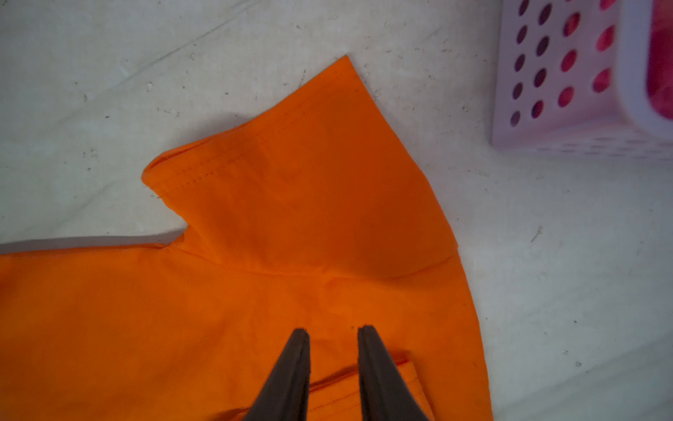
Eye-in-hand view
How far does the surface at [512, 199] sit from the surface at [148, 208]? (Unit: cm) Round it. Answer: Approximately 24 cm
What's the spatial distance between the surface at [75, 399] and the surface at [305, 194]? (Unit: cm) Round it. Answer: Approximately 19 cm
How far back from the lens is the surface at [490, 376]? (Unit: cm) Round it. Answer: Approximately 17 cm
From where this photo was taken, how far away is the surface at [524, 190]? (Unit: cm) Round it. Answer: Approximately 16 cm
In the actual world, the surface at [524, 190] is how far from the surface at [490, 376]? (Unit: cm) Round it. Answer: Approximately 12 cm
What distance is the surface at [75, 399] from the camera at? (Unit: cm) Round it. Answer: Approximately 15 cm
